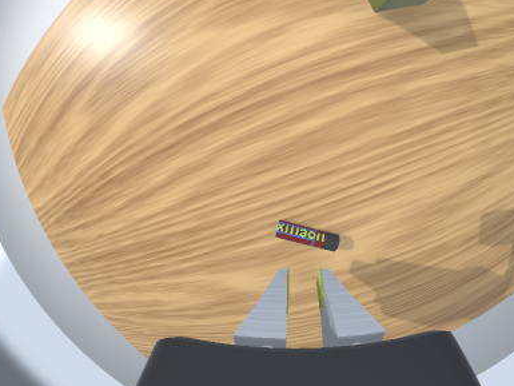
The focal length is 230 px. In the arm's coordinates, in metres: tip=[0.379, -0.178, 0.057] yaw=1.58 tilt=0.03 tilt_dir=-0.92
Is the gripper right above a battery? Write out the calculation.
Battery: at (306, 235)
Going straight down, the gripper lands at: (302, 244)
Offset right in the image: about 0.003 m
Offset up in the image: about 0.010 m
Image right, in the arm's axes = (cos(yaw), sin(yaw)) = (cos(1.58), sin(1.58)) = (-0.009, 1.000)
Image up, in the arm's axes = (-sin(yaw), cos(yaw)) = (-1.000, -0.009)
Move = offset right * image right + offset up * image up = 0.003 * (-0.009, 1.000) + 0.010 * (-1.000, -0.009) = (-0.010, 0.003) m
New position = tip + move = (0.379, -0.178) + (-0.010, 0.003) = (0.369, -0.175) m
Distance to move = sqrt((-0.010)^2 + 0.003^2) = 0.010 m
Lined up (within 0.02 m)? 0.010 < 0.02, so yes
